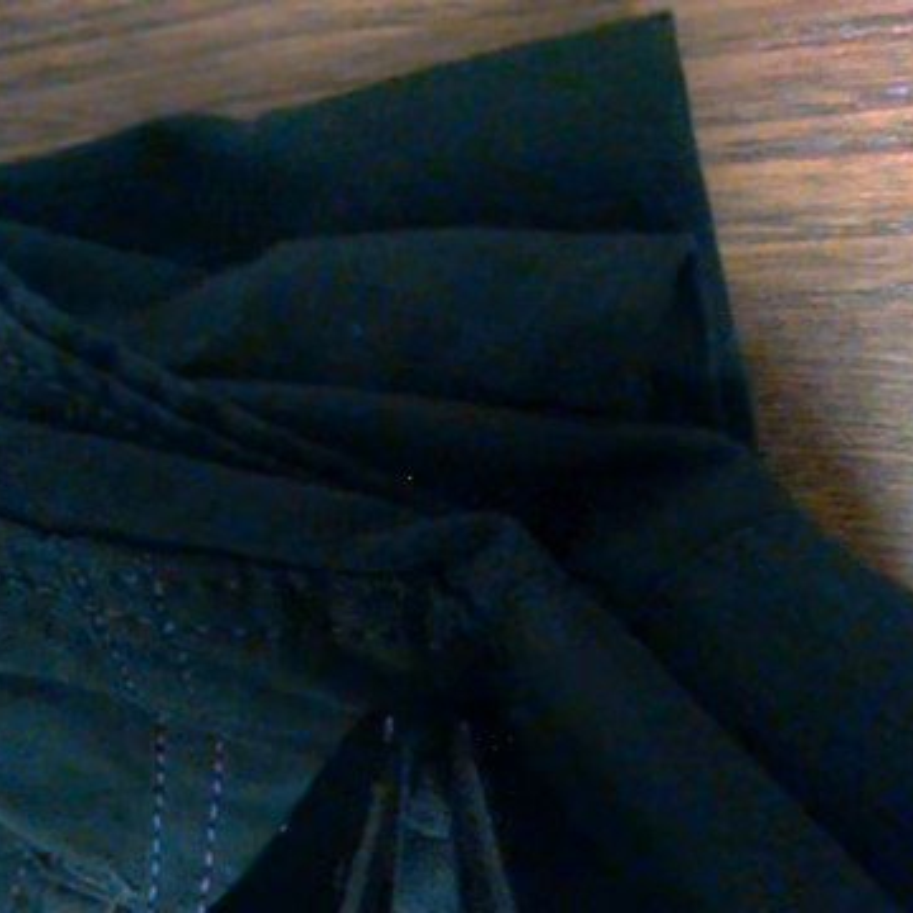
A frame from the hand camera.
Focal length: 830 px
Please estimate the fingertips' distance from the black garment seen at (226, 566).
About 3.6 centimetres from the black garment seen at (226, 566).
